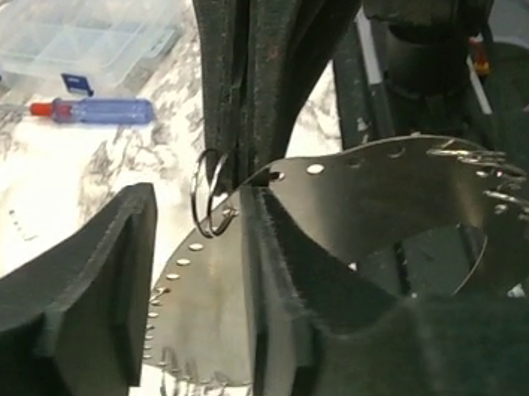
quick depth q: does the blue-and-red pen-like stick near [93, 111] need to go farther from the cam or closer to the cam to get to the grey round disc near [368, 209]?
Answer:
Closer
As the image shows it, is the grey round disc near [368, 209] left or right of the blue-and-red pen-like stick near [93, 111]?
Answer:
Right
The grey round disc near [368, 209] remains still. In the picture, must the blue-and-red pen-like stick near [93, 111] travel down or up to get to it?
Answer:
Down
